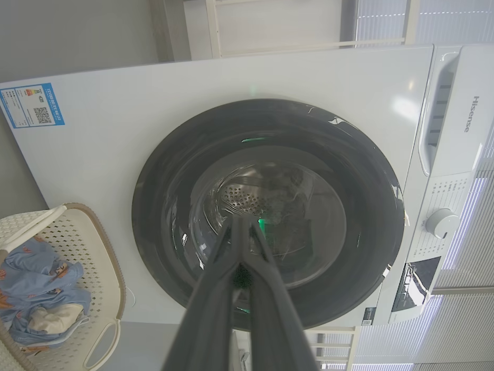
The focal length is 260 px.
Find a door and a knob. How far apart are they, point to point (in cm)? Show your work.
Door: at (157, 201), depth ~ 46.7 cm
Knob: at (442, 223), depth ~ 48.6 cm
Difference across the image ~ 53.7 cm
Depth difference = 48.6 - 46.7 = 1.9 cm
Total distance = sqrt(difference across the image**2 + depth difference**2) = sqrt(53.7**2 + 1.9**2) = 53.7 cm
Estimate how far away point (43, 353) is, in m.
0.479
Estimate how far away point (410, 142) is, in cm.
43.3
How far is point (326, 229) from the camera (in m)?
0.526
